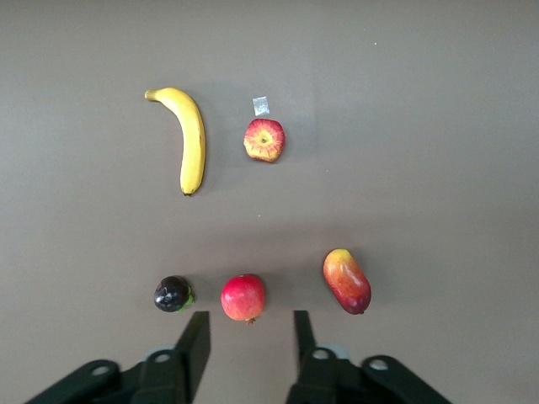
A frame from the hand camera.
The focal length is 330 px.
**Keeping the banana @ (171, 97) visible while masking the red apple @ (264, 139), from which side of the image should a card slide in: left or right?**
right

**Going straight to the red apple @ (264, 139) from the banana @ (171, 97), does the wrist move toward the image's right or left side?**
right

